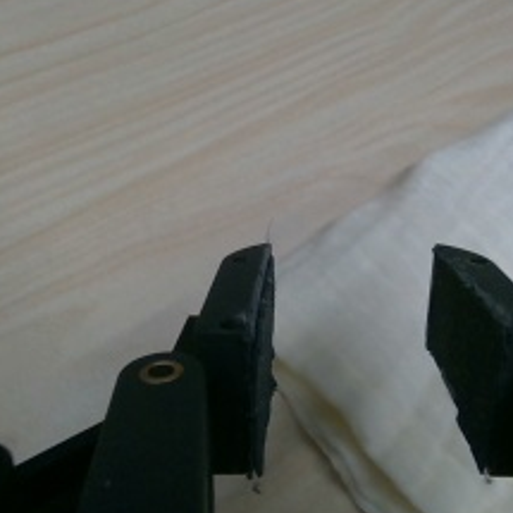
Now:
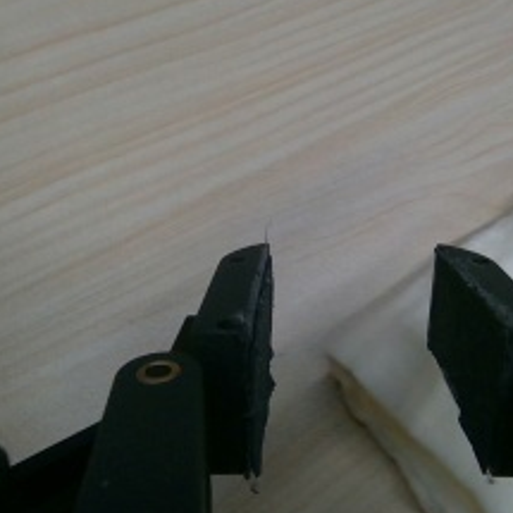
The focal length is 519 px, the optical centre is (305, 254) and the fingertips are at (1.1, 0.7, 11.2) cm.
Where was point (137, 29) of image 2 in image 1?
[69, 45]
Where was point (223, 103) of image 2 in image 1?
[145, 107]
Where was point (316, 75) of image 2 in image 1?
[228, 80]
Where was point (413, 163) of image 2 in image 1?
[310, 151]
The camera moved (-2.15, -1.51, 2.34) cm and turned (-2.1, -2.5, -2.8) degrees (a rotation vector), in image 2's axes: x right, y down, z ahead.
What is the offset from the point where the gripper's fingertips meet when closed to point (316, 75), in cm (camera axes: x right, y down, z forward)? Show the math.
In image 1: (228, 80)
Lens distortion: small
With the camera's turn undone = (228, 80) rotated by (2.1, 2.5, 2.8) degrees = (259, 56)
Parallax in x = 259 − 316 = -57 px
Pixels from centre = 259 − 305 = -46 px
Depth = (focal length × move right − pixels from centre × move ahead) ÷ parallax = (519 × (-2.15) − (-46) × 2.34) ÷ (-57) = (-1115.85 − (-107.64)) ÷ (-57) = -1008.21 ÷ (-57) = 17.7 cm
Right of the camera = (x − centre x) × depth ÷ focal length = (316 − 305) × 17.7 ÷ 519 = 0.4 cm
Down from the camera = (y − centre y) × depth ÷ focal length = (75 − 254) × 17.7 ÷ 519 = -6.1 cm
Offset = (right, down, depth) − fingertips = (0.4, -6.1, 17.7) − (1.1, 0.7, 11.2) = (-0.7, -6.8, 6.5) cm
Is that point where the fingertips would close? no
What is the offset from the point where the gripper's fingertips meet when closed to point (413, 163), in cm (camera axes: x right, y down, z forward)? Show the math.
In image 1: (310, 151)
Lens distortion: small
With the camera's turn undone = (310, 151) rotated by (2.1, 2.5, 2.8) degrees = (338, 132)
Parallax in x = 338 − 413 = -75 px
Pixels from centre = 338 − 305 = 33 px
Depth = (focal length × move right − pixels from centre × move ahead) ÷ parallax = (519 × (-2.15) − 33 × 2.34) ÷ (-75) = (-1115.85 − 77.22) ÷ (-75) = -1193.07 ÷ (-75) = 15.9 cm
Right of the camera = (x − centre x) × depth ÷ focal length = (413 − 305) × 15.9 ÷ 519 = 3.3 cm
Down from the camera = (y − centre y) × depth ÷ focal length = (163 − 254) × 15.9 ÷ 519 = -2.8 cm
Offset = (right, down, depth) − fingertips = (3.3, -2.8, 15.9) − (1.1, 0.7, 11.2) = (2.2, -3.5, 4.7) cm
Is that point where the fingertips would close? no
